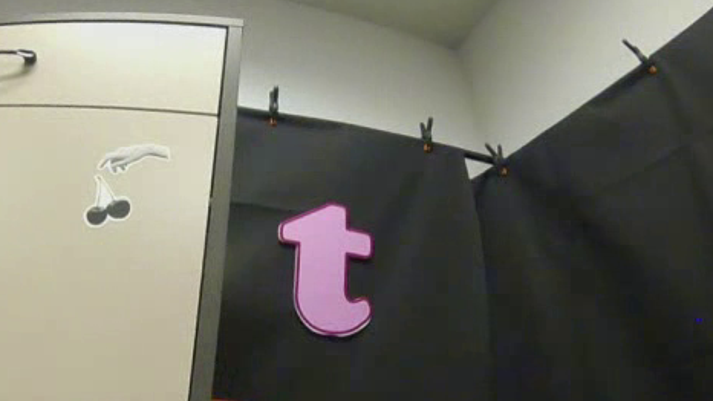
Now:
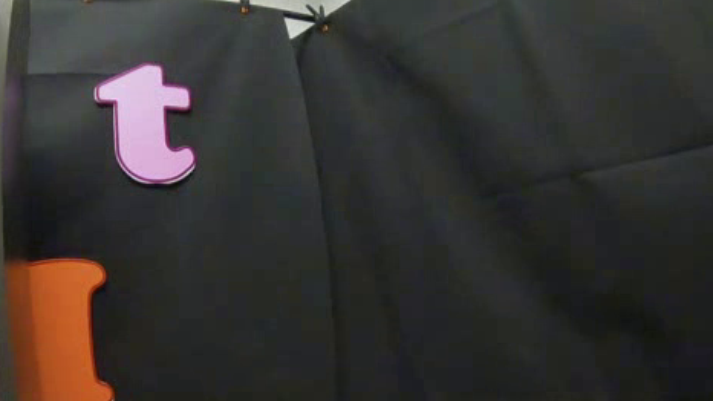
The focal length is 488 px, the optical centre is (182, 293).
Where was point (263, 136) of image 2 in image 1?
[440, 291]
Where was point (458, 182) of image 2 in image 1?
[620, 350]
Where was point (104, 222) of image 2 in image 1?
[274, 368]
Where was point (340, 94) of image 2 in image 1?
[516, 247]
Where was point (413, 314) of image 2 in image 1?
out of view
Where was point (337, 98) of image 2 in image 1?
[512, 252]
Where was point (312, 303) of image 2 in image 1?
out of view
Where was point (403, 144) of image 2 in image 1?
[572, 306]
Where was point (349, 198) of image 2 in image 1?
[515, 359]
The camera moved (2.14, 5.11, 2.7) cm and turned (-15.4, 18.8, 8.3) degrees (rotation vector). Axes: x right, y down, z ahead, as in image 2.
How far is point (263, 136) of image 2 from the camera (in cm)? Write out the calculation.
In image 1: (440, 291)
Lens distortion: too large to triangulate
Depth ≈ 96.3 cm
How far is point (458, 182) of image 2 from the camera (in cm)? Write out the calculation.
In image 1: (620, 350)
Lens distortion: too large to triangulate
Depth ≈ 72.3 cm
